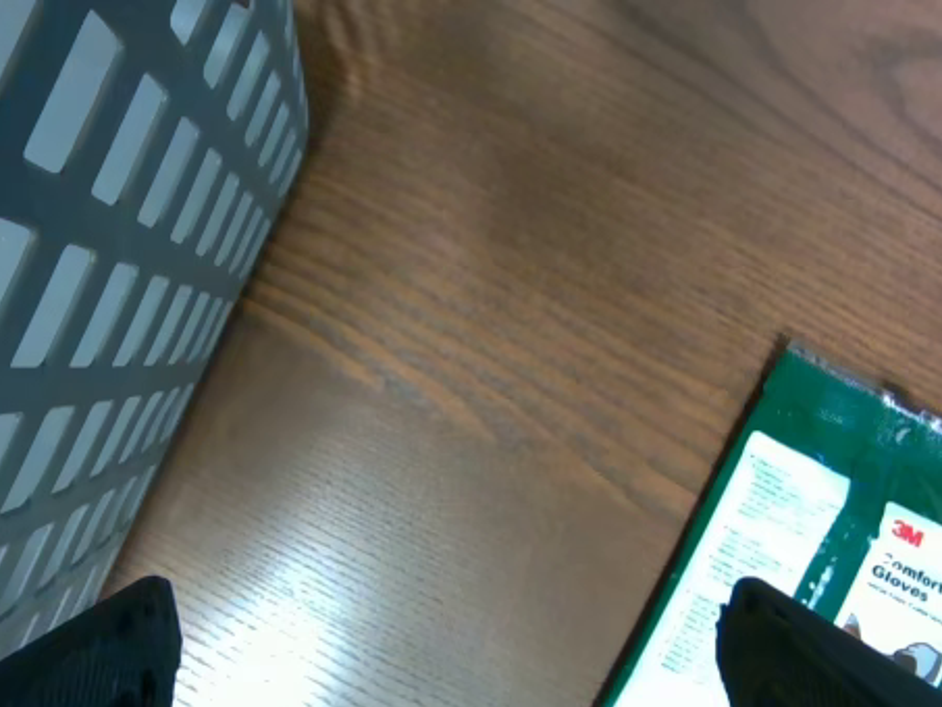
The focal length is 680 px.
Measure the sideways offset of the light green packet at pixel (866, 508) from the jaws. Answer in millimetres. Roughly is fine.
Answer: Right: 195 mm
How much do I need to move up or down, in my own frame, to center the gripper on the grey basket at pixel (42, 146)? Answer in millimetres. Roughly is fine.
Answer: Up: 58 mm
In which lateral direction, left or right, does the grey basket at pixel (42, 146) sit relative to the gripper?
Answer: Left
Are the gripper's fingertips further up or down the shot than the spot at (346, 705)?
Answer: Up
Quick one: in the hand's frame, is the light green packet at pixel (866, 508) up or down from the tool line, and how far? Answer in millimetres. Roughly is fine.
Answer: Down: 122 mm
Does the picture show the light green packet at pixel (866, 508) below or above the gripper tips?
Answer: Above
